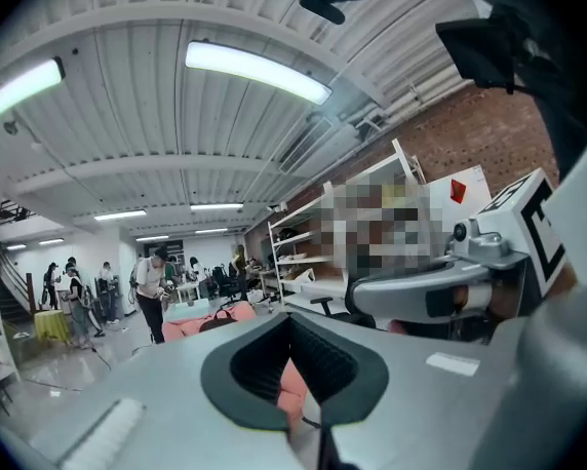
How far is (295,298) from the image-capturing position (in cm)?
342.1

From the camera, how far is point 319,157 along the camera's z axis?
237.4 centimetres

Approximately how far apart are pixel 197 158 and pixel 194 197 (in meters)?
1.716

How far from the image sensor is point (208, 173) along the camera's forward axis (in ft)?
8.760

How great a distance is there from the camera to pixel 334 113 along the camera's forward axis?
5.927 ft

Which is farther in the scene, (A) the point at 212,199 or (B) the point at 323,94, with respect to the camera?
(A) the point at 212,199

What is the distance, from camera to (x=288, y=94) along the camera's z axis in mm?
1446

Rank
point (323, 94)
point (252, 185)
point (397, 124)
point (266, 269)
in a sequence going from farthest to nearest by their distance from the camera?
point (266, 269) → point (252, 185) → point (397, 124) → point (323, 94)

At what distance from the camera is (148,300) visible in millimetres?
1625

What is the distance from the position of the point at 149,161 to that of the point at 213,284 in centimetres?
464.7

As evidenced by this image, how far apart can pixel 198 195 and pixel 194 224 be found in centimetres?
215.9

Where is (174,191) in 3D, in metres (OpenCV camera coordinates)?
(-2.627, -0.985, 2.863)

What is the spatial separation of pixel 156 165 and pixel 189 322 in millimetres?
2270

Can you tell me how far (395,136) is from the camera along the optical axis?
5.669 feet

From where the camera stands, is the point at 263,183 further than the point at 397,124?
Yes

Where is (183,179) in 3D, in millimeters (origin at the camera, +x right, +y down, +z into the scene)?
(-2126, -1097, 2515)

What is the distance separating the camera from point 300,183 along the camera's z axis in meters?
3.659

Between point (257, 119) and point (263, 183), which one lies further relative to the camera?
point (263, 183)

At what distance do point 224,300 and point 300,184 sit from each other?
4142 millimetres

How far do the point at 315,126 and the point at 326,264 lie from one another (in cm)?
239.4

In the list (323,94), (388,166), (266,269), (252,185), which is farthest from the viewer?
(266,269)

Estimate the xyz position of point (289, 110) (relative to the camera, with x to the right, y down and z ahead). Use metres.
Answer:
(-0.031, -1.606, 1.684)

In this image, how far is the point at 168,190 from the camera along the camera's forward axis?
9.004ft
